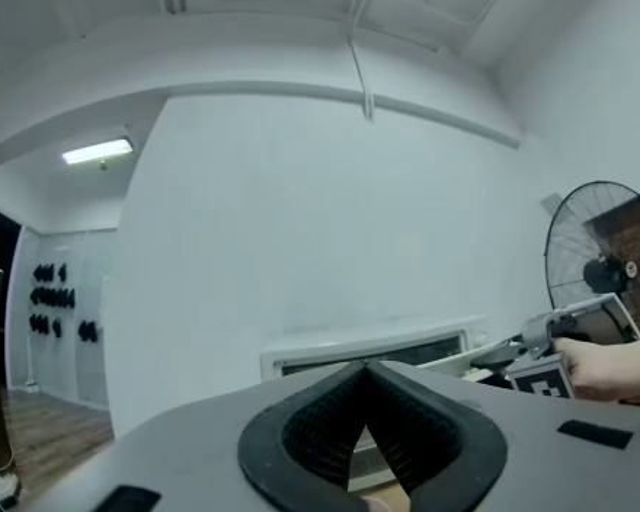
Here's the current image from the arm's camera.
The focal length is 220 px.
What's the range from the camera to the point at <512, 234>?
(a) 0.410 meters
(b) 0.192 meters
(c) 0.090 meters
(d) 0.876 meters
d

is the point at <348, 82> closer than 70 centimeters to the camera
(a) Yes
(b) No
b

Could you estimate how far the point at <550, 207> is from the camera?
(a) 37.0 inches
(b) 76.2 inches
a

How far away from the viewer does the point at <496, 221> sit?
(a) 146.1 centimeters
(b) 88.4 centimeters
b

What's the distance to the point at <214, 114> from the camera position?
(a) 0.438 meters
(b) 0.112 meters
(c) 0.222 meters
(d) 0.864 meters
d

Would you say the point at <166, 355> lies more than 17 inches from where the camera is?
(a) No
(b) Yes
b

